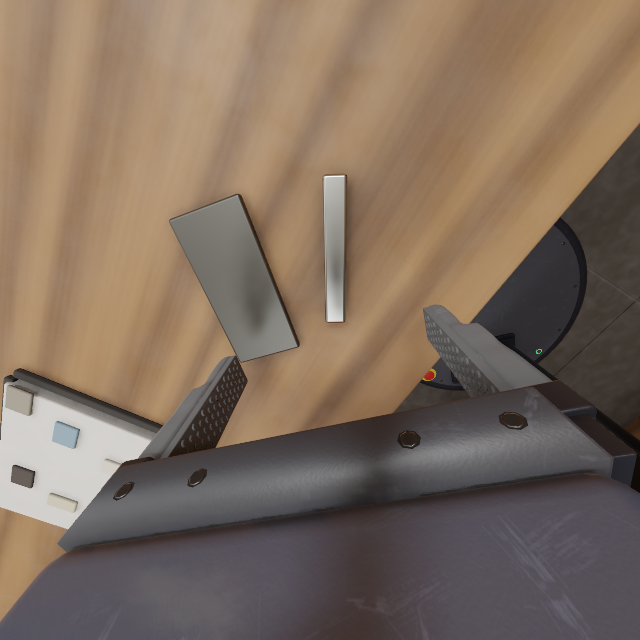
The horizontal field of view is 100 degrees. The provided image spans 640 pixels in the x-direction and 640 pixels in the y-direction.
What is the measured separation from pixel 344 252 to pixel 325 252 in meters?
0.012

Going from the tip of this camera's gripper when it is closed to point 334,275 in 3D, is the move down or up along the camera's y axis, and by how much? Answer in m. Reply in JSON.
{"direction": "up", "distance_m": 0.044}

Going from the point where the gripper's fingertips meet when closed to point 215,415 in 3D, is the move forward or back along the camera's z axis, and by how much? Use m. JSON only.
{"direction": "back", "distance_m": 0.031}

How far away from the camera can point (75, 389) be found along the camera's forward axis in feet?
0.749

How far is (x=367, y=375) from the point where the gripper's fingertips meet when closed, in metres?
0.071

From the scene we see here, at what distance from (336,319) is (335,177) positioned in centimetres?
8.5

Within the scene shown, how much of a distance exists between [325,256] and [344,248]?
0.012 m

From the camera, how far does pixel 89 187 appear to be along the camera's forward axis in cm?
16.6

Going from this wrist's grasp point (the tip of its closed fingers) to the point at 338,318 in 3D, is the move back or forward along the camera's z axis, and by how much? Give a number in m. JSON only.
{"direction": "forward", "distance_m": 0.023}

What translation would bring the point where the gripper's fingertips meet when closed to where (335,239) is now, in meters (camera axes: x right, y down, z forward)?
(0.004, -0.064, 0.003)

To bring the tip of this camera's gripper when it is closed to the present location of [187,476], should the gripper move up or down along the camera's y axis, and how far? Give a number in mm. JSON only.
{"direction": "down", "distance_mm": 22}

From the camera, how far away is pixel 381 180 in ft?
0.517

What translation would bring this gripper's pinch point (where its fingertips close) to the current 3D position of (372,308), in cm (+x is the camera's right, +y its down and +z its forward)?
(3.2, -2.4, 3.4)

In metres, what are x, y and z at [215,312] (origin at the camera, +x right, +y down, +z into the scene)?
(-0.075, -0.005, 0.189)

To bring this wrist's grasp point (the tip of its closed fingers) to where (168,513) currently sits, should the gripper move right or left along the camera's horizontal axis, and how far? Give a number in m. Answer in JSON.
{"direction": "left", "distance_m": 0.038}

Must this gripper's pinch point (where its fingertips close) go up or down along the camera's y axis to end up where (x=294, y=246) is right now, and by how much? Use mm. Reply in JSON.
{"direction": "up", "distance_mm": 64}

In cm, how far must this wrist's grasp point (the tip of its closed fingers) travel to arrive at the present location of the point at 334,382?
6.9

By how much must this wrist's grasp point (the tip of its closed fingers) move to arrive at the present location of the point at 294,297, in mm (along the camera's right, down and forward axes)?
(-23, -32, 33)

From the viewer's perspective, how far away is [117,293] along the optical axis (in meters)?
0.192

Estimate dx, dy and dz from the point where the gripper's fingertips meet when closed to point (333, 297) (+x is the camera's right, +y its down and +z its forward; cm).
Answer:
(0.4, -3.1, 1.7)
